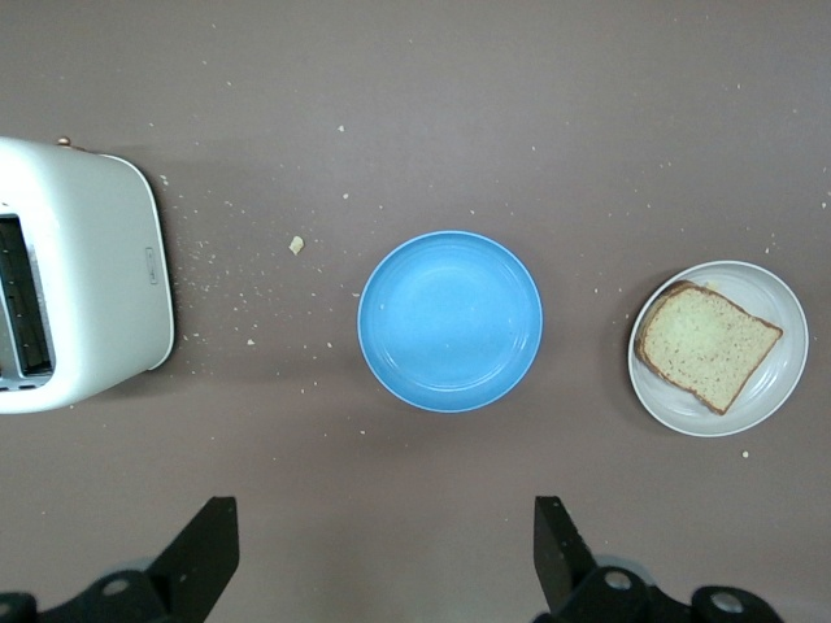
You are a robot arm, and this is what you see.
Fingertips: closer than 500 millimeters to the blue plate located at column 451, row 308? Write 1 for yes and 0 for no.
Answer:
1
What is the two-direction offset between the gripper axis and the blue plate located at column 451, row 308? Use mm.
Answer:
right by 44 millimeters, then up by 37 millimeters
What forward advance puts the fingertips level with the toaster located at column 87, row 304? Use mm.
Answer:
250 millimeters
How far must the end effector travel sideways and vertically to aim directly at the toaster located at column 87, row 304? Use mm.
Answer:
left by 262 millimeters, then up by 51 millimeters
